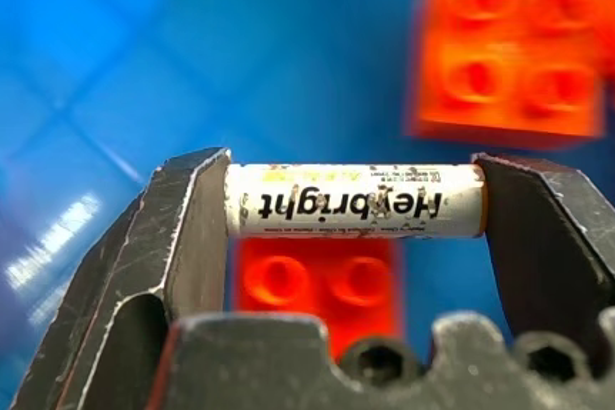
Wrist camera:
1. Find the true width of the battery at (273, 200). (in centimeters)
1.3 centimeters.
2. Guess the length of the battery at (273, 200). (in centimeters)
4.8 centimeters.
